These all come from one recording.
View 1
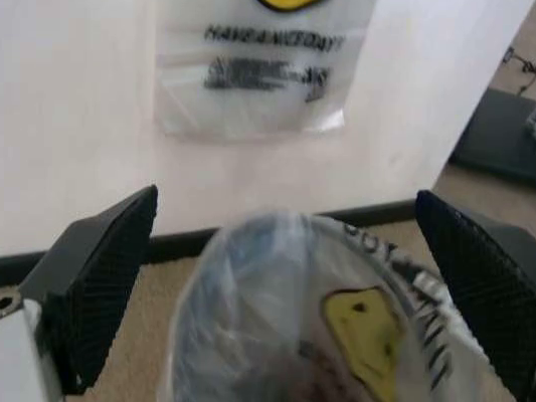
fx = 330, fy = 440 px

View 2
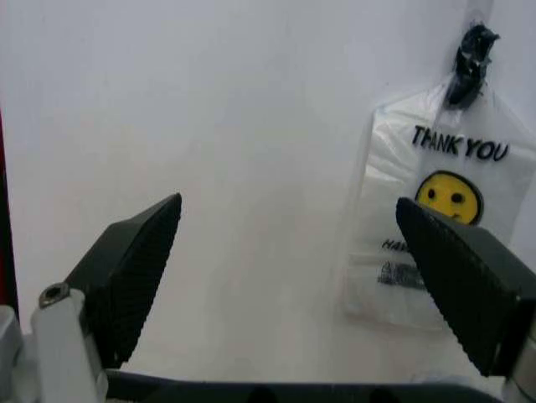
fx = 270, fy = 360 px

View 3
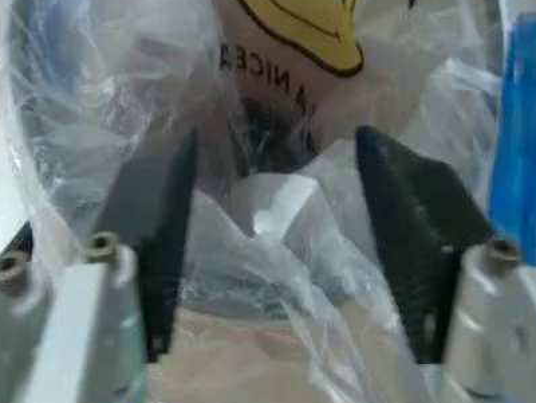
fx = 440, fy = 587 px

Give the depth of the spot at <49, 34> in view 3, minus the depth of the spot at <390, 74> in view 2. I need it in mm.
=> -255 millimetres
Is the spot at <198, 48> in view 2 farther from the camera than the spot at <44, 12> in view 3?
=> yep
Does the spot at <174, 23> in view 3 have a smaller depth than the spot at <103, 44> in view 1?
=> yep
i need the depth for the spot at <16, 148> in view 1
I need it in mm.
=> 407 millimetres
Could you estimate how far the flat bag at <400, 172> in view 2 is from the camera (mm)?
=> 462 millimetres
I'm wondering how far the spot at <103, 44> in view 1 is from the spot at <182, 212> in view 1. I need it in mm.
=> 245 millimetres
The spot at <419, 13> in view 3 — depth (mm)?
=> 243 millimetres
